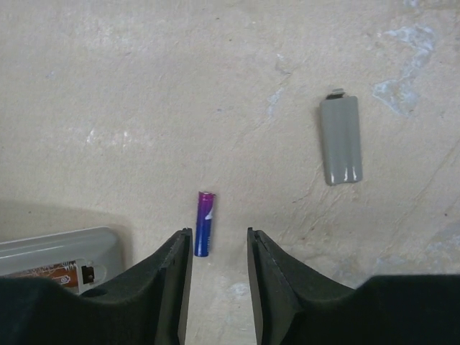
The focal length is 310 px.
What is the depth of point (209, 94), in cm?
20.7
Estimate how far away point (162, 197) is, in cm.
21.4
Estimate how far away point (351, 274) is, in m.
0.21
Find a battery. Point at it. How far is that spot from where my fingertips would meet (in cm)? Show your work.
Where the fingertips would meet: at (220, 232), depth ≈ 14.8 cm
Battery: at (206, 197), depth ≈ 20.3 cm
Ahead = object depth - fingertip depth = 20.3 - 14.8 = 5.5 cm
Right of the fingertips ≈ -1.0 cm
Down from the fingertips ≈ -1.3 cm
Total distance = sqrt(ahead^2 + right^2 + down^2) = sqrt(5.5^2 + (-1.0)^2 + (-1.3)^2) = 5.7 cm
